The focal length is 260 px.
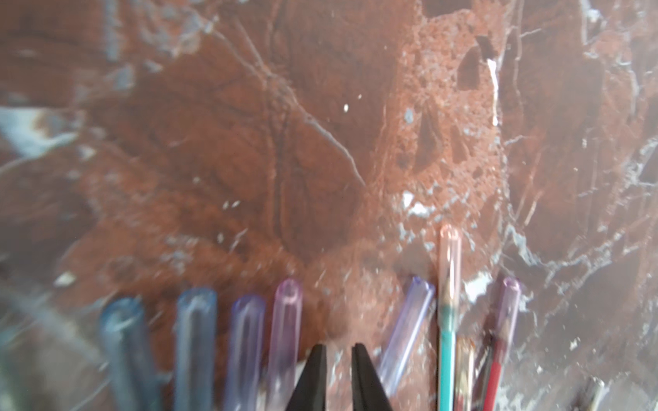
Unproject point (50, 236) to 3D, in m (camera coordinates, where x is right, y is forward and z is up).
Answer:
(-0.065, 0.063, -0.007)

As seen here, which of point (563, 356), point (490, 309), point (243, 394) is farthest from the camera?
point (563, 356)

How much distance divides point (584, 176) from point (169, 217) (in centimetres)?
23.1

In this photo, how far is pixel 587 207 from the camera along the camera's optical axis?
0.17m

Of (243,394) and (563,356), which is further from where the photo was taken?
(563,356)

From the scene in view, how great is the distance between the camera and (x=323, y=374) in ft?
0.27

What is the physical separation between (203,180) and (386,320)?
0.09 meters

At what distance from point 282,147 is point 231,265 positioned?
37mm

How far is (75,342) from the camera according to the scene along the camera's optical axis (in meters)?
0.07

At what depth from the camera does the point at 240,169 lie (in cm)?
7.7

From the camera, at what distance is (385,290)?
0.356 ft

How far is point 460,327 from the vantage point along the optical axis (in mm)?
135

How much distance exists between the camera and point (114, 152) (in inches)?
2.55

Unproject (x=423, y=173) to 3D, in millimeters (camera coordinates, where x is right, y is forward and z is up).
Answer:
(39, 106, 12)

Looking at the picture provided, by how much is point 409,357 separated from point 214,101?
128mm

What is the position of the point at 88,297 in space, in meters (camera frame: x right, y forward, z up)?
(-0.061, 0.067, -0.022)

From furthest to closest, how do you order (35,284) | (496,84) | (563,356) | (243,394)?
(563,356) > (496,84) > (243,394) > (35,284)

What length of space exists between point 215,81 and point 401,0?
0.07 m

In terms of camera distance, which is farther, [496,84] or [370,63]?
[496,84]

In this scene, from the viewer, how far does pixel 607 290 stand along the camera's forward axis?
0.22 meters

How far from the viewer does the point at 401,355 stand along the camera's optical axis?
117 millimetres

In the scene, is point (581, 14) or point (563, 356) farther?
point (563, 356)
